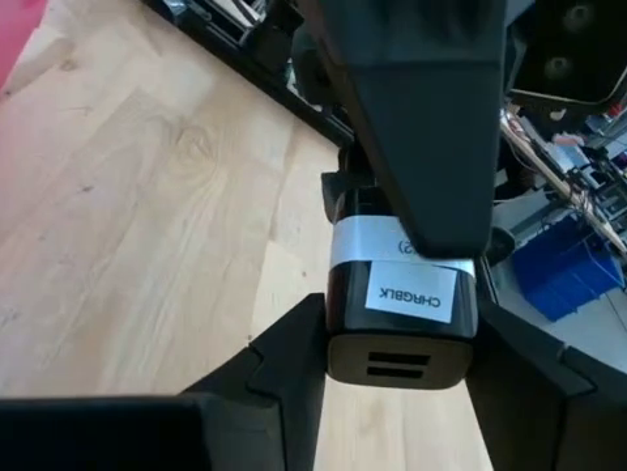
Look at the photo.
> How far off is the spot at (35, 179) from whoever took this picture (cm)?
Approx. 25 cm
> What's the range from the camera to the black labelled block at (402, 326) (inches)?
Approx. 3 in
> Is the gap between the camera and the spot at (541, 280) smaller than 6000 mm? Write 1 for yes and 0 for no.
1
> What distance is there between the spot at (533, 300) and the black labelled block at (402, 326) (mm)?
Approx. 3225 mm
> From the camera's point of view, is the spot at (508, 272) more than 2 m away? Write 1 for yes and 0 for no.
1
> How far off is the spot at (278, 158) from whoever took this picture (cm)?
Approx. 42 cm
